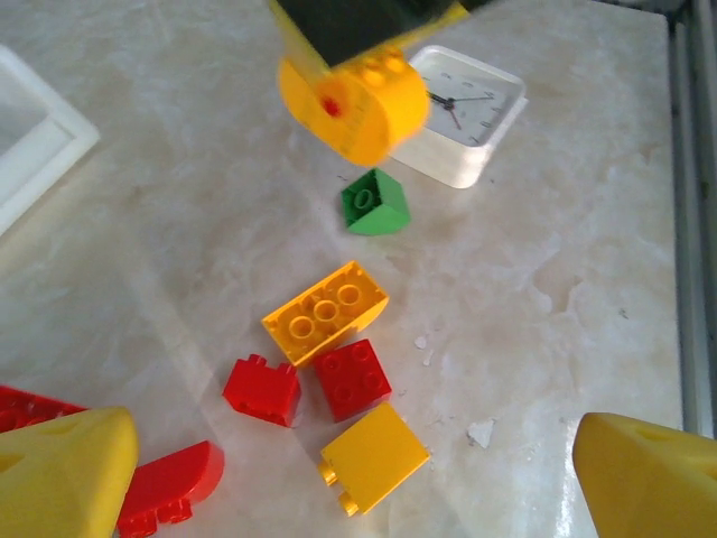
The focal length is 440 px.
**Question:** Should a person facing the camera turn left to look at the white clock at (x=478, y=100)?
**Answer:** yes

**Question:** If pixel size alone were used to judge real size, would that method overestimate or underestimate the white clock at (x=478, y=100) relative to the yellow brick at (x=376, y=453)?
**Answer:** underestimate

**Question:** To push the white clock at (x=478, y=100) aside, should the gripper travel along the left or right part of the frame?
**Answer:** right

